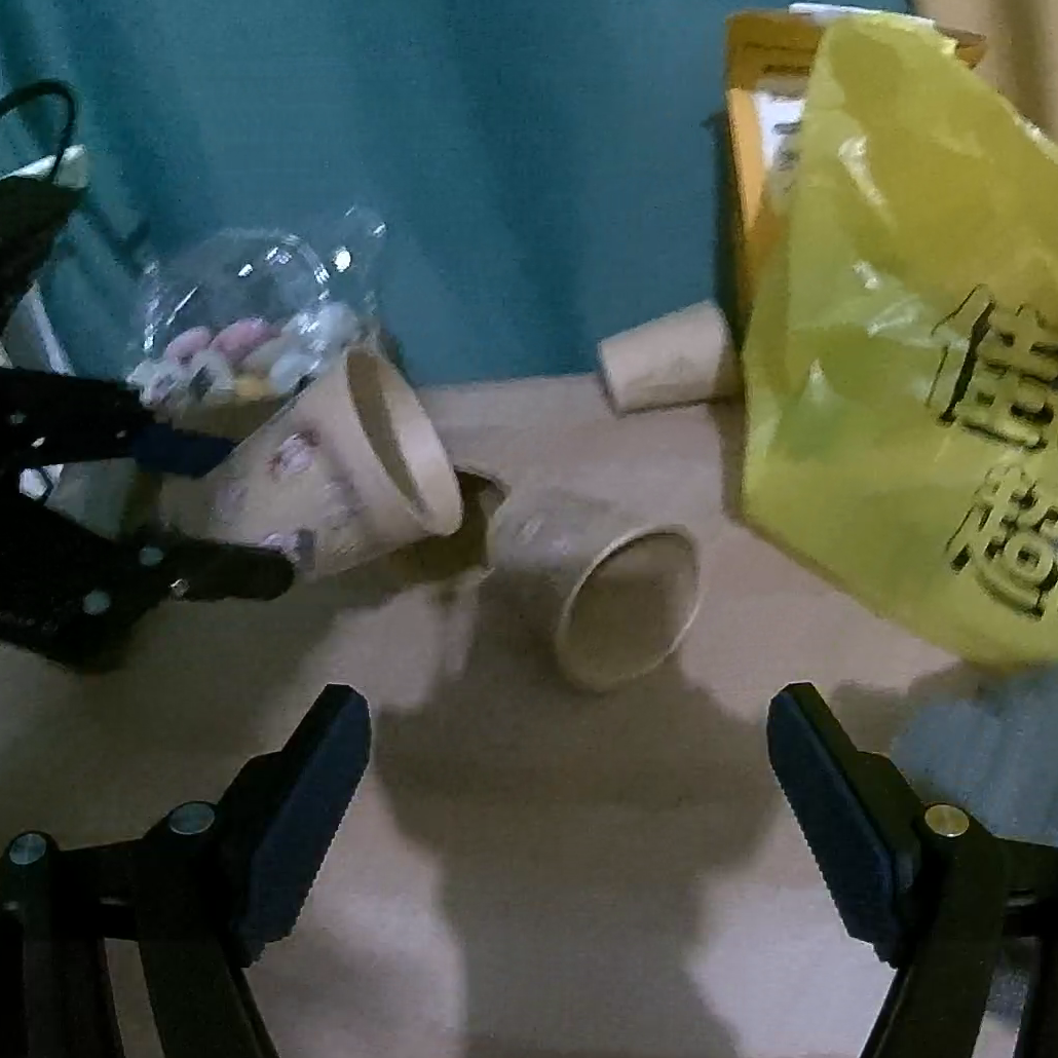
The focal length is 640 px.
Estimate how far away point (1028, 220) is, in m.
0.150
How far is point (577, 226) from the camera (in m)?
0.403
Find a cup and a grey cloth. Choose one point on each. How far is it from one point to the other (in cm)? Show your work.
Cup: at (568, 559), depth: about 23.7 cm
Grey cloth: at (1053, 754), depth: about 13.9 cm
Difference in the image plane: about 15.5 cm
Depth difference = 23.7 - 13.9 = 9.8 cm
Distance = sqrt(difference in the image plane^2 + depth difference^2) = sqrt(15.5^2 + 9.8^2) = 18.3 cm
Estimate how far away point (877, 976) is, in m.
0.146
